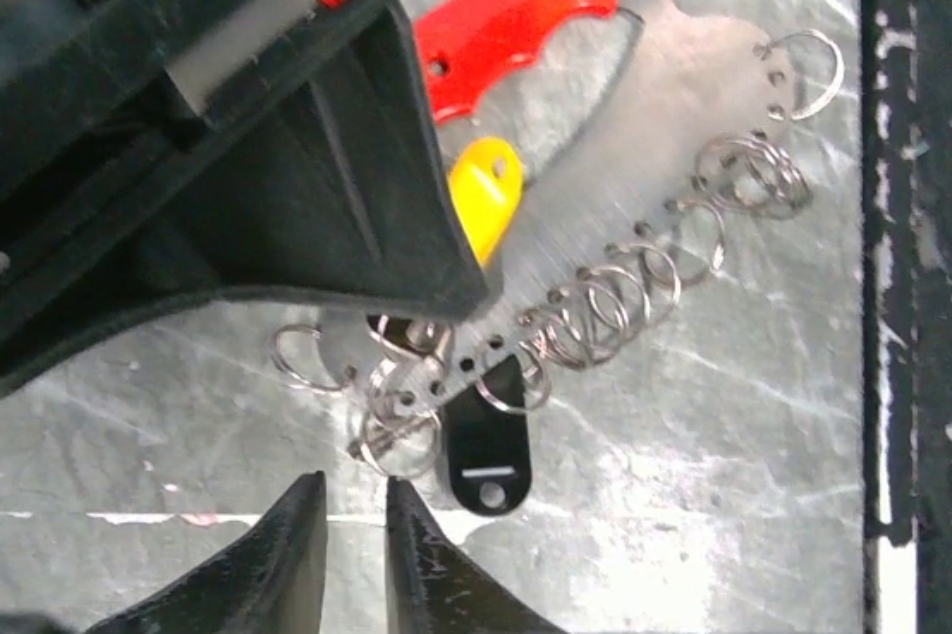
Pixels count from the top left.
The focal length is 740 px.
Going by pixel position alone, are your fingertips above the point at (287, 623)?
Yes.

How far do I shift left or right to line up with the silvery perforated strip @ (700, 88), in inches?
Approximately 3.7 inches right.

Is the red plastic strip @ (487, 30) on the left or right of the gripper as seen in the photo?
Right, that's it.

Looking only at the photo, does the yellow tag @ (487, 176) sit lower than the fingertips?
No.

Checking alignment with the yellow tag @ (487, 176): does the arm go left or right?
My answer: right.

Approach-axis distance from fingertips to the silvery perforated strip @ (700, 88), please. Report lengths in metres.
About 0.120 metres along the axis.

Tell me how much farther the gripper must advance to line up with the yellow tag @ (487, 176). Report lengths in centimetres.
I'd say 8.3 centimetres.

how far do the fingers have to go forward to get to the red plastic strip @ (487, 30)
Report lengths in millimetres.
Around 127 millimetres forward.

